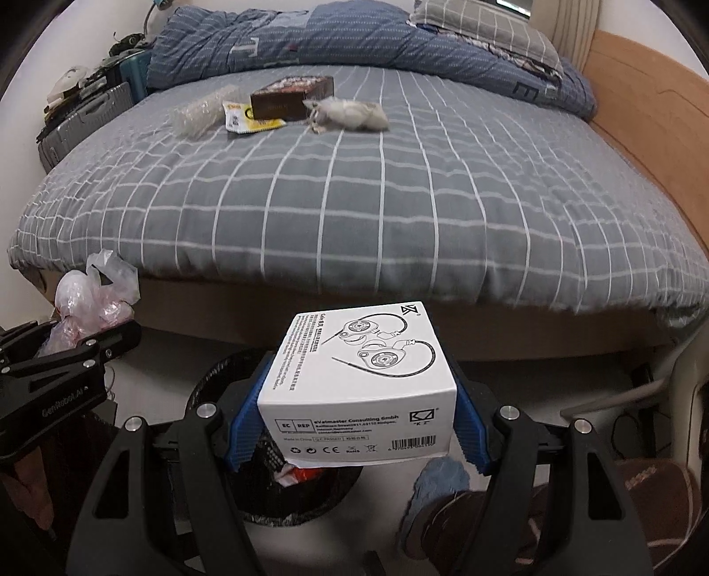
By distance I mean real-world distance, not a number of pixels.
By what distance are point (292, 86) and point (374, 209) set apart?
0.931ft

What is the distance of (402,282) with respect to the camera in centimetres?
23.0

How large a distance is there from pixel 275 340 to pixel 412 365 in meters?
0.336

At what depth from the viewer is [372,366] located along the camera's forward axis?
96mm

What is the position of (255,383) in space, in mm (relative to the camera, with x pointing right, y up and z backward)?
(-39, -34, -90)

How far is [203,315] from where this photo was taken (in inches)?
13.51

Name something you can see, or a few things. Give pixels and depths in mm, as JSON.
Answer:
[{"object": "yellow wrapper", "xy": [246, 122], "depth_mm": 325}, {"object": "blue cloth", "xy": [439, 483], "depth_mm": 457}, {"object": "pale wad", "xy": [350, 115], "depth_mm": 294}, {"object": "white earphone box", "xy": [361, 381], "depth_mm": 89}, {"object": "bed", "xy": [377, 195], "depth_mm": 230}, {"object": "black trash bin", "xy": [266, 501], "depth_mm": 313}]

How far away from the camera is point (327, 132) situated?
304 mm

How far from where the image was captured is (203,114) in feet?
0.963

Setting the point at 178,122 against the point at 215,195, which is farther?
the point at 178,122

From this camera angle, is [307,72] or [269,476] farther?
[307,72]

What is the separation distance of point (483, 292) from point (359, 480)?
511 mm

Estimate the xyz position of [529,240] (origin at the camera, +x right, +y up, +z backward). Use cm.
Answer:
(16.0, 4.6, -22.2)

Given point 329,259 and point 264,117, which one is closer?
point 329,259

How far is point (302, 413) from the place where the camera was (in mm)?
83

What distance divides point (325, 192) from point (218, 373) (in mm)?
333

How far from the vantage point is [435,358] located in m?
0.096

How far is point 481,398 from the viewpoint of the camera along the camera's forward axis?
7.8cm
